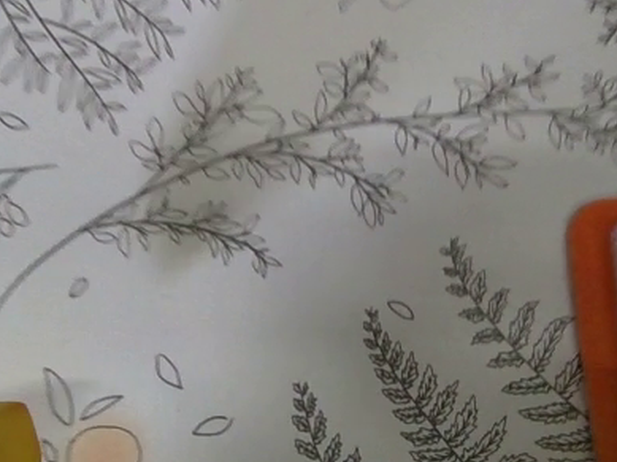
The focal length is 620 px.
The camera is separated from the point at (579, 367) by 111mm.
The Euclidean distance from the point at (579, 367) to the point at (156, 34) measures 101mm.
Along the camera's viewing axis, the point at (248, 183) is 115mm out.
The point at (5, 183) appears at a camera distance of 115mm.
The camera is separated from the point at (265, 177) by 115mm.
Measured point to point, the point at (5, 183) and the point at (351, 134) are 65mm apart.
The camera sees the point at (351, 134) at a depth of 116mm.
